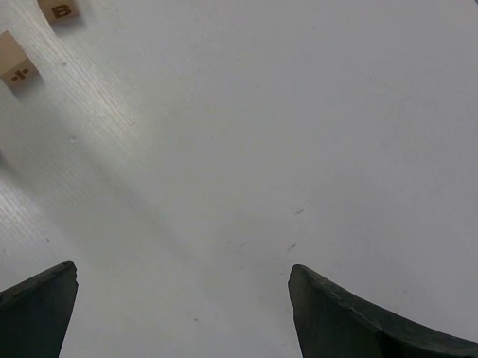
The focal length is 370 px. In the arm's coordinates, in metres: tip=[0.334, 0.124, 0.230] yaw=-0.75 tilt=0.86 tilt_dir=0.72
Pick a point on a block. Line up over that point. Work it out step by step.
Block: pixel (3, 52)
Where the gripper would land: (166, 239)
Offset right in the image: about -0.141 m
Offset up in the image: about 0.163 m
Image right, in the arm's axes = (cos(yaw), sin(yaw)) = (cos(-0.75), sin(-0.75)) = (0.732, -0.682)
Image up, in the arm's axes = (-sin(yaw), cos(yaw)) = (0.682, 0.732)
Move = offset right * image right + offset up * image up = -0.141 * (0.732, -0.682) + 0.163 * (0.682, 0.732) = (0.008, 0.215) m
Goal = tip + move = (0.334, 0.124) + (0.008, 0.215) = (0.342, 0.339) m
Length of the move = sqrt(0.008^2 + 0.215^2) = 0.215 m
Lined up before moving (within 0.02 m)? 0.215 >= 0.02, so no
